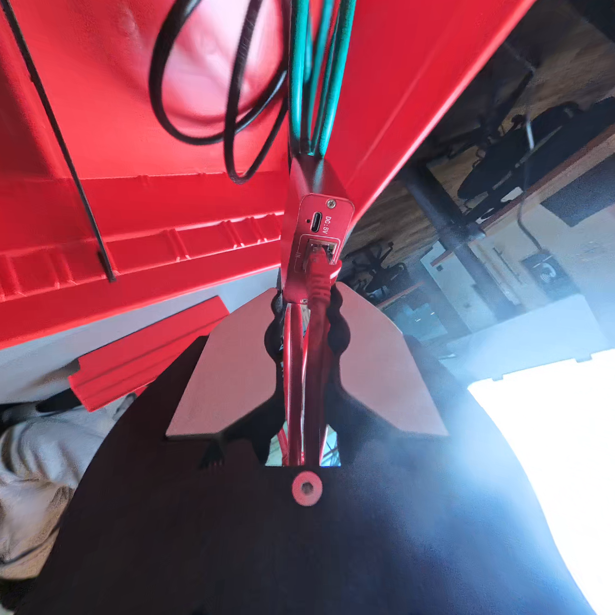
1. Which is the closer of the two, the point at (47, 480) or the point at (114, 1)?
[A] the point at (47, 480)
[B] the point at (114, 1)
B
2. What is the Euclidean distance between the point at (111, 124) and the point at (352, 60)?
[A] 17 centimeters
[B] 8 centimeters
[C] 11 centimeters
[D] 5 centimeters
A
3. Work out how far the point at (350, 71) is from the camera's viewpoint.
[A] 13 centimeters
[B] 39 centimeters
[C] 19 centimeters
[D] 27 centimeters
C
